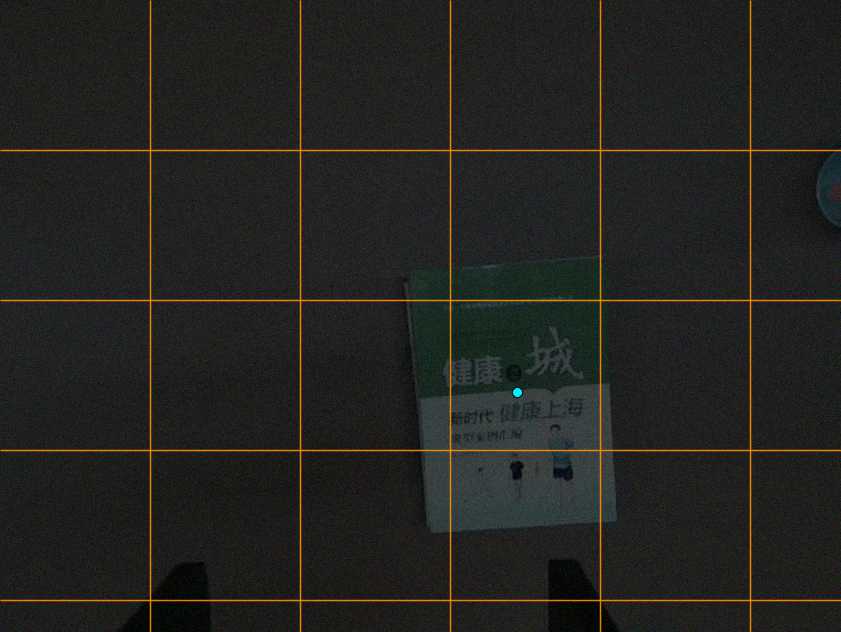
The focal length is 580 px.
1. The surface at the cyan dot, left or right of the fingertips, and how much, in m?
right by 0.10
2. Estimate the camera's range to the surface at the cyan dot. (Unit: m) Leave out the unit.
0.52
